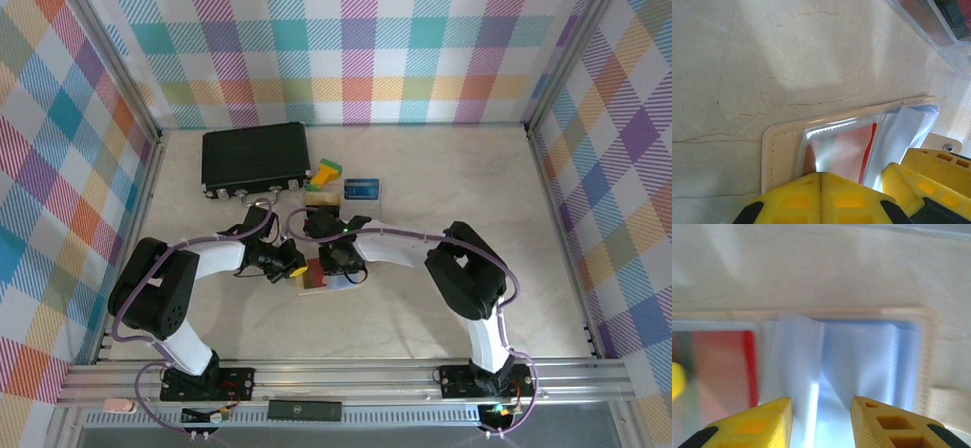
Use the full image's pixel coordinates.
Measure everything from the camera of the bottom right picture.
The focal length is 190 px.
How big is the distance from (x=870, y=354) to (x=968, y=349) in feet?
0.165

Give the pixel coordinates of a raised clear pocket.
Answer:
(797, 350)

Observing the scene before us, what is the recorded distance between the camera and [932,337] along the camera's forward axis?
0.299ft

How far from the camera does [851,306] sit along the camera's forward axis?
0.092 meters

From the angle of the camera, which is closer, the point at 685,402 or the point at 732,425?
the point at 732,425

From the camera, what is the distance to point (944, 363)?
9.3 centimetres

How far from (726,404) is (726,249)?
86 mm

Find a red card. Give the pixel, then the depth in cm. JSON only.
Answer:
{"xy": [726, 365], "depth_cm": 10.4}

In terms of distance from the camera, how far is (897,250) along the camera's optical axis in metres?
0.086

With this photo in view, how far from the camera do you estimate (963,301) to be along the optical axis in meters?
0.087

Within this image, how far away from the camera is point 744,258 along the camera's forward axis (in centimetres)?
9.3

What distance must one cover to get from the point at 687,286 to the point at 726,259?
2.7 cm

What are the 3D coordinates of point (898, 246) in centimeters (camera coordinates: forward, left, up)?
(8.5, -3.5, 4.1)

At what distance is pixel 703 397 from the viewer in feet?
0.357

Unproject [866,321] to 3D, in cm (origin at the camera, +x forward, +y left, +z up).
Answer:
(9.3, -2.2, 0.7)

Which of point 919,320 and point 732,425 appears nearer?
point 732,425

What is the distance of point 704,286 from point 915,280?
0.350 feet

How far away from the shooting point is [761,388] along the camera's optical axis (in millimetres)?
103

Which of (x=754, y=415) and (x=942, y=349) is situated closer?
(x=754, y=415)
